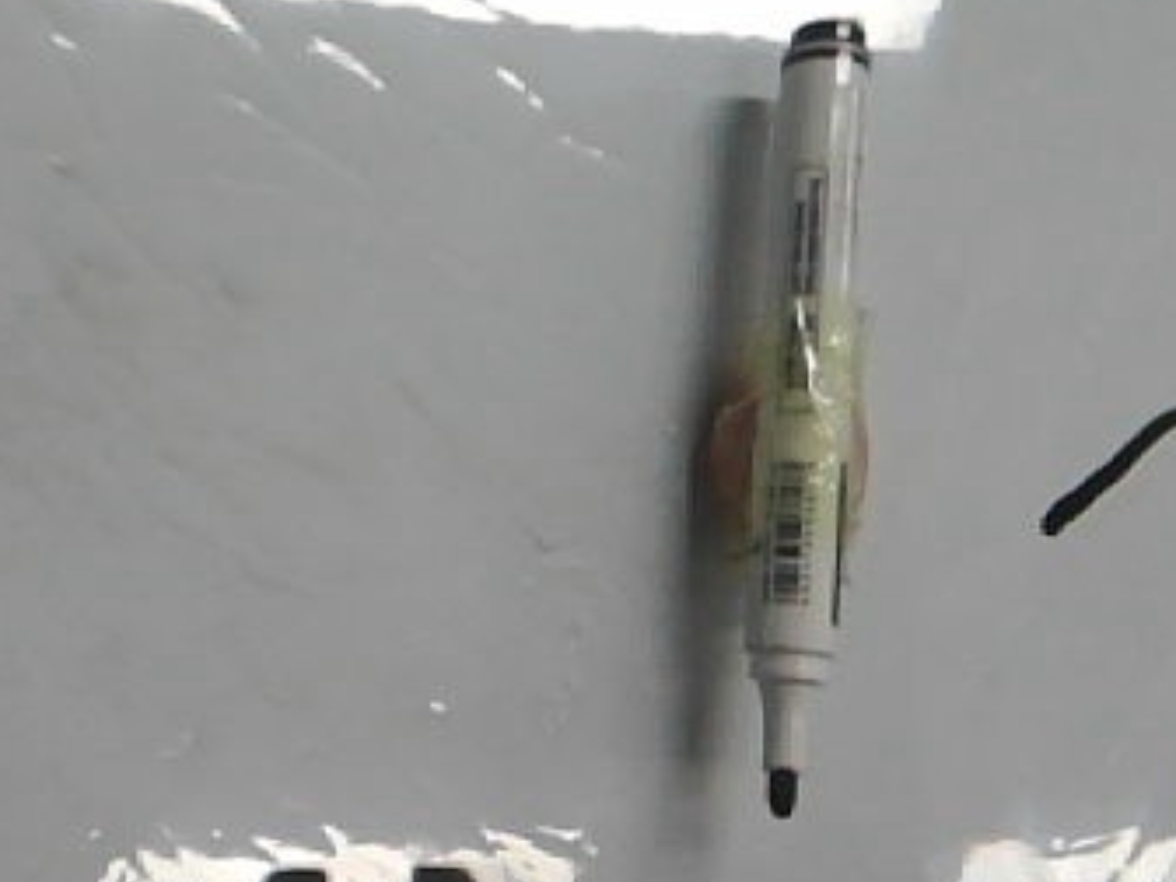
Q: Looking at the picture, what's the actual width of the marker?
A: About 17 mm.
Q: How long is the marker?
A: About 135 mm.
